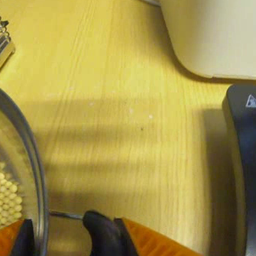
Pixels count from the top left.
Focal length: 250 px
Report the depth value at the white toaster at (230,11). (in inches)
7.0 in
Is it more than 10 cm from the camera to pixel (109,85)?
Yes
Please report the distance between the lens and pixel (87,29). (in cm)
32.9 cm
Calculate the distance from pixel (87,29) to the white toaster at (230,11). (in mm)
218 mm
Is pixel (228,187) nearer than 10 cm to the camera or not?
No
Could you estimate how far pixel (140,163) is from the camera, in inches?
8.2 in
